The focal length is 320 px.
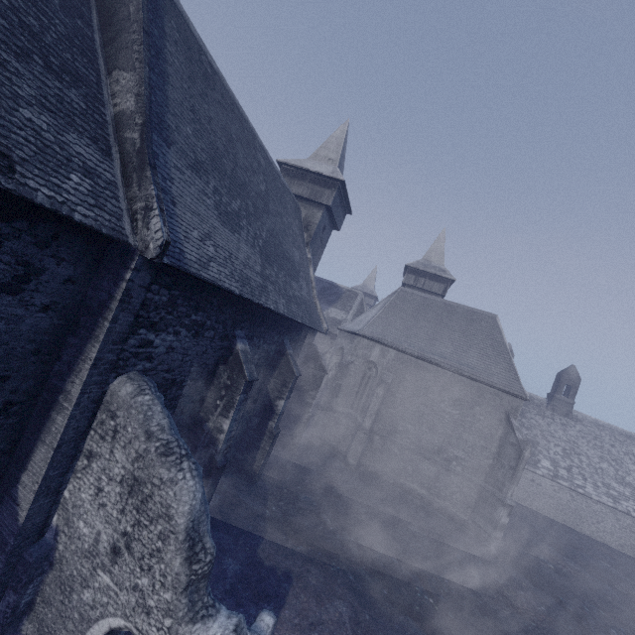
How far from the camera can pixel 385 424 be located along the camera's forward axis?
19609 mm

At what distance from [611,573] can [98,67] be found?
1269 inches

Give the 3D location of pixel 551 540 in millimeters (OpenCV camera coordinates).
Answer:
(15052, 14349, 20453)

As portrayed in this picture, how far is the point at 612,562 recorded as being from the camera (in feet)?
68.9

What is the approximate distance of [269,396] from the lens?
43.7 ft

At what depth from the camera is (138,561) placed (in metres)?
5.10

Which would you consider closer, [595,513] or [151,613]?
[151,613]

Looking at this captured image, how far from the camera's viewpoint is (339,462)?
62.6ft

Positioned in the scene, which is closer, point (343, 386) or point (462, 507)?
point (462, 507)

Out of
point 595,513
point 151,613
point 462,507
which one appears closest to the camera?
point 151,613

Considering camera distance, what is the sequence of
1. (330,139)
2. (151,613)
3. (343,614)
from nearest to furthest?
(151,613) → (343,614) → (330,139)

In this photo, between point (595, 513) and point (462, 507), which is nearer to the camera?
point (462, 507)

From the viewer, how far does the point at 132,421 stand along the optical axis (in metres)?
5.59

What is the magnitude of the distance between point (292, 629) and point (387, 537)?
680cm

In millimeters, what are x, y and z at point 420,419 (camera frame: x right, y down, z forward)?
(6115, 6056, 18906)

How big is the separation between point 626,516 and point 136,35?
3867 centimetres

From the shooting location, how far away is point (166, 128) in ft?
22.1

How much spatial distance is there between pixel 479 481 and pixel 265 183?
60.8 ft

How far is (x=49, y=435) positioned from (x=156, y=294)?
9.57 feet

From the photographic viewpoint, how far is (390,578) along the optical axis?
10.7 metres

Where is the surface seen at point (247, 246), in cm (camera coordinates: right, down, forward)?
(-220, -223, 999)

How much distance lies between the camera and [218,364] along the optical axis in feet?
30.5

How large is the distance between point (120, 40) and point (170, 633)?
34.6 feet
